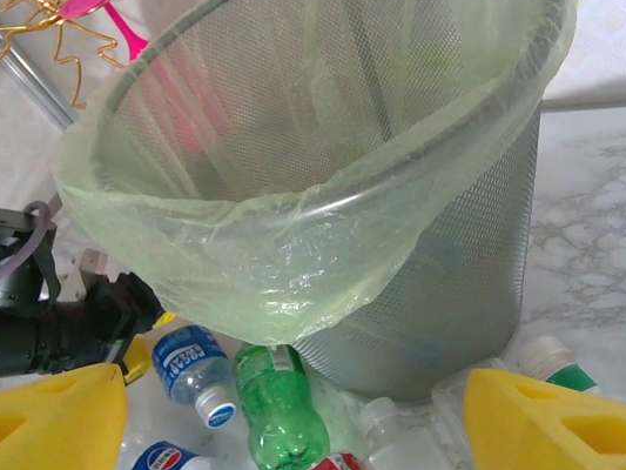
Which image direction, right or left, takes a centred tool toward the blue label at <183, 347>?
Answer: left
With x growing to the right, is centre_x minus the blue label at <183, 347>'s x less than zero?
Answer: no
